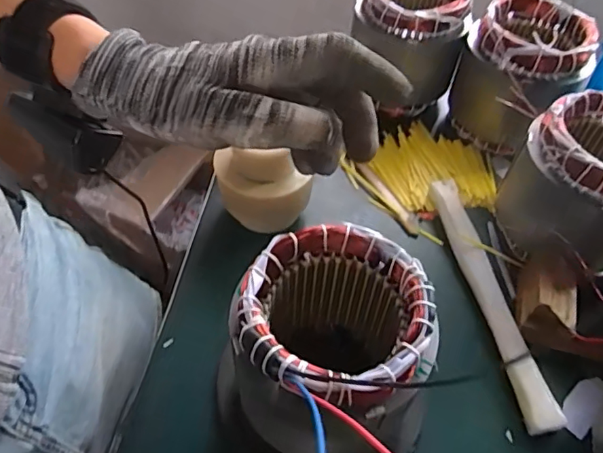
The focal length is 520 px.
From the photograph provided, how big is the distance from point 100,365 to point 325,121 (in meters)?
0.392

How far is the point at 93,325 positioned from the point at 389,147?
0.437 metres

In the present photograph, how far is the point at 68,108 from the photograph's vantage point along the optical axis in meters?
0.294

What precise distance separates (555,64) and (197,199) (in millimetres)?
946

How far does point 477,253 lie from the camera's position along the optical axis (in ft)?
1.949

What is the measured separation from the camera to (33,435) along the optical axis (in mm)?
395

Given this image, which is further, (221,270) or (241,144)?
(221,270)

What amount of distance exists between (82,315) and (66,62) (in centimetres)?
28.0

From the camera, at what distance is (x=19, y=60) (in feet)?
0.902

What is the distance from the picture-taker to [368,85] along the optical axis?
268 mm

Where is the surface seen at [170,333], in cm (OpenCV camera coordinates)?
(-13.5, 11.0, 53.9)

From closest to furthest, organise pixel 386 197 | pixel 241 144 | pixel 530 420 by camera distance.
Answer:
pixel 241 144 < pixel 530 420 < pixel 386 197

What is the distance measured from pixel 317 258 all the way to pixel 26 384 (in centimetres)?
24.2

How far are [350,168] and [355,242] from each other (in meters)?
0.286

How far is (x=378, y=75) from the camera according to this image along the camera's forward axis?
0.864ft

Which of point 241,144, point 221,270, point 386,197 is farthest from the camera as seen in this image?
point 386,197

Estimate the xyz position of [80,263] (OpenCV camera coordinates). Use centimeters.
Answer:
(-21.5, 3.6, 50.7)

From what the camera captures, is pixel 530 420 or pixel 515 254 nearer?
pixel 530 420

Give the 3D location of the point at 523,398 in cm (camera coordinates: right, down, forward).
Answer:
(20.7, 16.0, 49.3)

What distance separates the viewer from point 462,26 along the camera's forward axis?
0.684 meters

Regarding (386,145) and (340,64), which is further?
(386,145)

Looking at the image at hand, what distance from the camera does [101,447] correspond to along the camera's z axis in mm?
523

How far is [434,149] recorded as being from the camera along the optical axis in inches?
28.05
